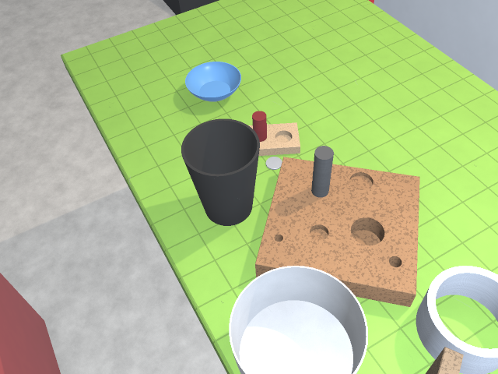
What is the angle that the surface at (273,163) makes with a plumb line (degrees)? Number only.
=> 90
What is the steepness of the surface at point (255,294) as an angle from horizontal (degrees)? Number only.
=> 87
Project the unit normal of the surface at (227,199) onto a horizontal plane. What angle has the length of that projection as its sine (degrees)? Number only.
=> 83
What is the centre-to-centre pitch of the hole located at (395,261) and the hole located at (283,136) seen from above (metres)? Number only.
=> 0.233
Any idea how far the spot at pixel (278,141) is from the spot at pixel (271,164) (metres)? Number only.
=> 0.034
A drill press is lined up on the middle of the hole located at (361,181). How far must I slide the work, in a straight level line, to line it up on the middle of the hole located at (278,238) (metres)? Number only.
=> 0.128
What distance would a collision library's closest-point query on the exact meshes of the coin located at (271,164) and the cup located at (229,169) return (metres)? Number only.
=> 0.049
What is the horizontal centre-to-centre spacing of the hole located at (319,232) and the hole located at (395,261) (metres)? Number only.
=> 0.086
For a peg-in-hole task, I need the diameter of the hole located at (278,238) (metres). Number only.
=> 0.010
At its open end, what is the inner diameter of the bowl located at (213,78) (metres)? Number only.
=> 0.081
